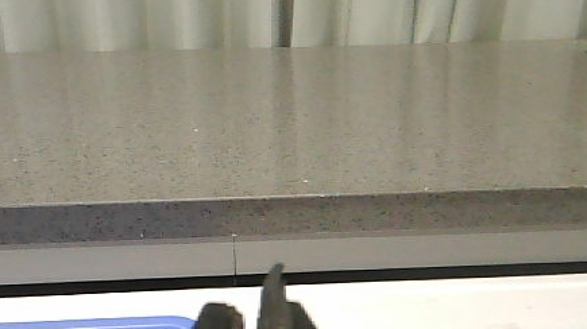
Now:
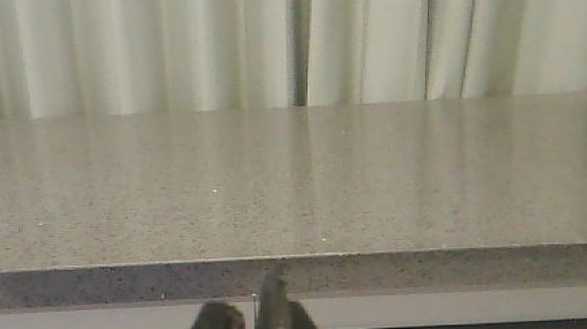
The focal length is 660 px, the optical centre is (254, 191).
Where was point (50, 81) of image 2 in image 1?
[25, 14]
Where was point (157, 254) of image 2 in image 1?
[135, 192]
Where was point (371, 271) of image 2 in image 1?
[353, 213]
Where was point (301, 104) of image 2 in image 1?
[285, 45]
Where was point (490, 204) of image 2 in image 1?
[474, 148]
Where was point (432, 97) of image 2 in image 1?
[419, 41]
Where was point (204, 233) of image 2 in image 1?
[184, 173]
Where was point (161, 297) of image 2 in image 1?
[139, 236]
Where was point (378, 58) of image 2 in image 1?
out of view
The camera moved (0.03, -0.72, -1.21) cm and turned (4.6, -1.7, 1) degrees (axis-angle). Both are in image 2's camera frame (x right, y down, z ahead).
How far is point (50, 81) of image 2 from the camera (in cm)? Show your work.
In image 1: (25, 14)
Lens distortion: small
With the camera's turn undone = (25, 14) rotated by (-4.6, 1.7, -1) degrees = (48, 75)
Shift in y = 75 - 81 = -6 px, too small to triangulate
Estimated depth ≈ 117.0 cm
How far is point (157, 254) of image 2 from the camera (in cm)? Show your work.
In image 1: (135, 192)
Lens distortion: small
With the camera's turn undone = (135, 192) rotated by (-4.6, 1.7, -1) degrees = (155, 247)
Shift in y = 247 - 254 = -7 px, too small to triangulate
Estimated depth ≈ 62.3 cm
